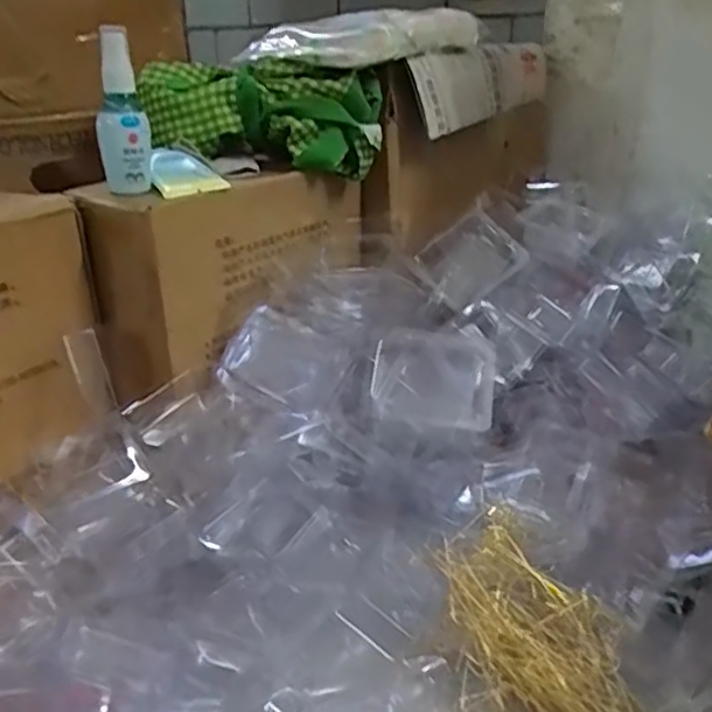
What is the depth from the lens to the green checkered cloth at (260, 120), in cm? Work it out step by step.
Edge pixels: (140, 102), (380, 126)
Actual size across the line of sight ~ 22.2 cm
Apparent size = sqrt((380 - 140)**2 + (126 - 102)**2) = 241 px
Focal length ~ 740 px
Distance = focal length * actual size / apparent size = 740 * 22.2 / 241 = 68.2 cm
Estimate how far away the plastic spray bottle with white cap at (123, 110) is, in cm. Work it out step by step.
Edge pixels: (105, 25), (133, 195)
Actual size across the line of sight ~ 13.1 cm
Apparent size = sqrt((133 - 105)**2 + (195 - 25)**2) = 172 px
Distance = focal length * actual size / apparent size = 740 * 13.1 / 172 = 56.4 cm
